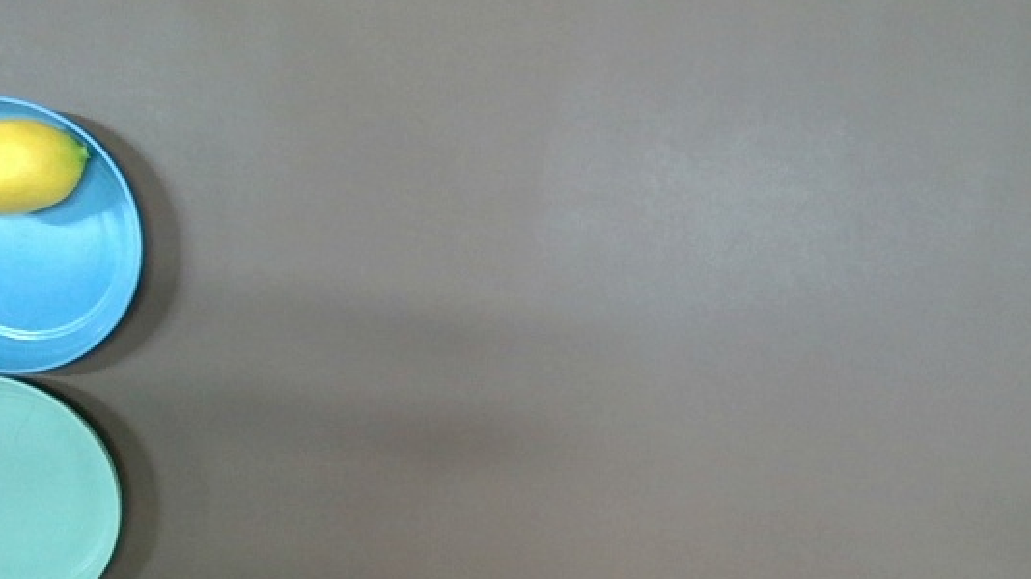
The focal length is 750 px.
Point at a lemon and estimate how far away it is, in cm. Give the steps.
Location: (26, 168)
Edges: (31, 120), (31, 211)
Size in pixels = 211 - 120 = 91 px
True size ~ 6.2 cm
Distance from the camera = focal length * true size / size in pixels = 750 * 6.2 / 91 = 51.1 cm
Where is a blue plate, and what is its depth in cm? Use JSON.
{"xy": [55, 286], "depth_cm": 55.9}
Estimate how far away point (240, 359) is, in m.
0.57
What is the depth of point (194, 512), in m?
0.59
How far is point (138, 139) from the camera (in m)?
0.56
